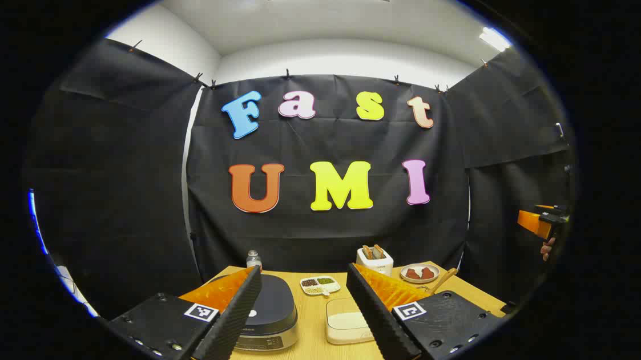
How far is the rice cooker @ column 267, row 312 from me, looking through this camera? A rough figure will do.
I'd estimate 0.26 m.
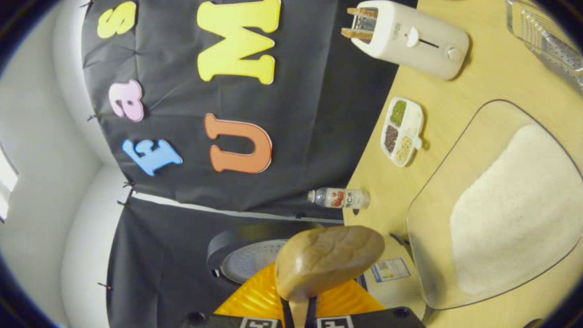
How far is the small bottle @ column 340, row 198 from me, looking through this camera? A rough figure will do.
I'd estimate 0.59 m.
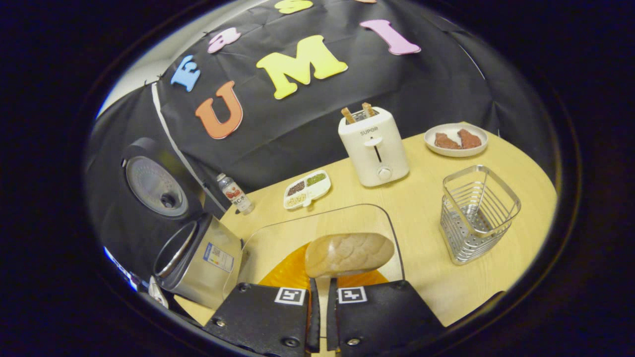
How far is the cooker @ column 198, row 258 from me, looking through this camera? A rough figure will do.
I'd estimate 0.17 m.
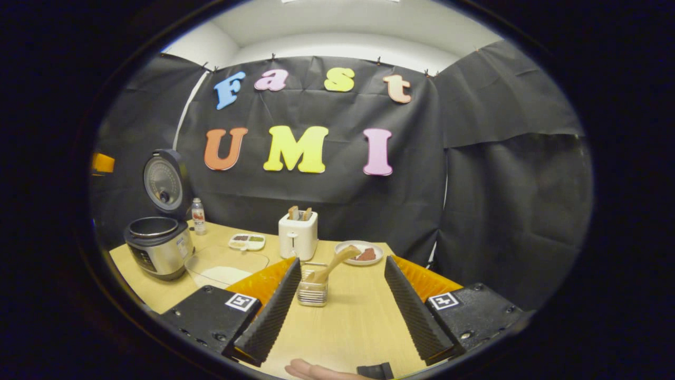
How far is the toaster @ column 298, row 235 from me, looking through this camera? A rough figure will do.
I'd estimate 0.55 m.
